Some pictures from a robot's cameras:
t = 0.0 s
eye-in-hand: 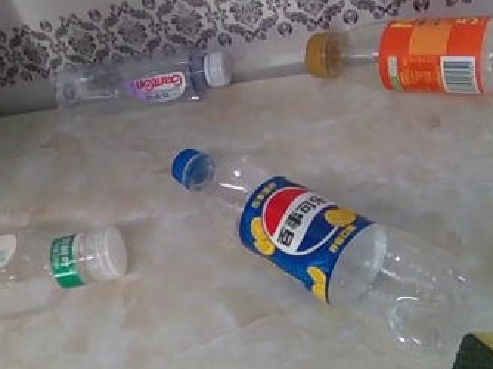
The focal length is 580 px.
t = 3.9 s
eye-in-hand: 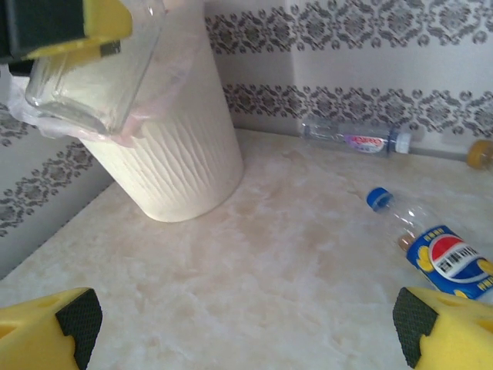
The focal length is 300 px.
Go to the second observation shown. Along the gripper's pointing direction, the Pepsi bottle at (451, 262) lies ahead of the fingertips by 166mm.
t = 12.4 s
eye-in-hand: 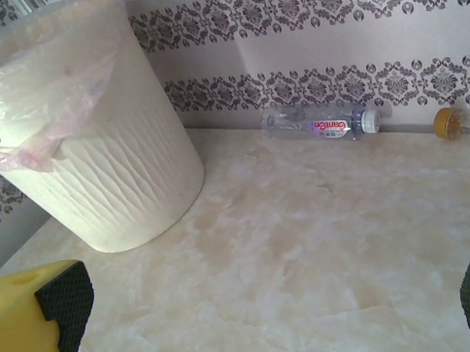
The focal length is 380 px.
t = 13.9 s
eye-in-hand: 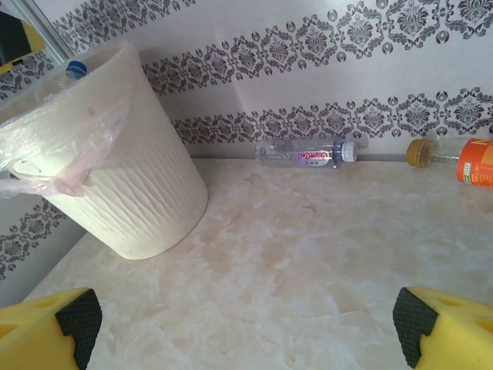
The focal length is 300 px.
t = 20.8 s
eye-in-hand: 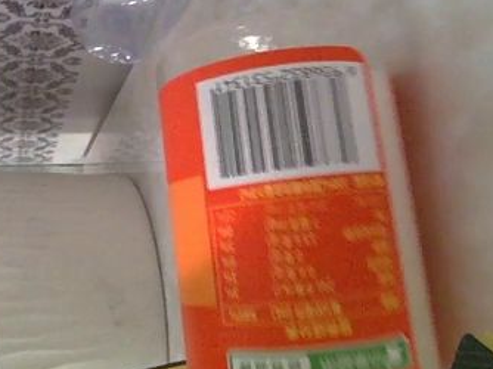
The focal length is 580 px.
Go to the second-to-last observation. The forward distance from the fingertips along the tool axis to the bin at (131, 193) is 338mm.
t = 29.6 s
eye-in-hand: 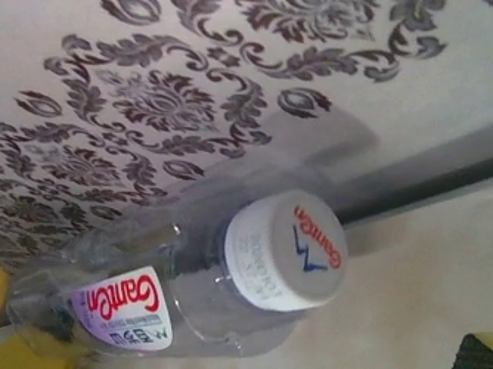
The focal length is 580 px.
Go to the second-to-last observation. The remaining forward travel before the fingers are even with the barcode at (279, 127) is 44mm.
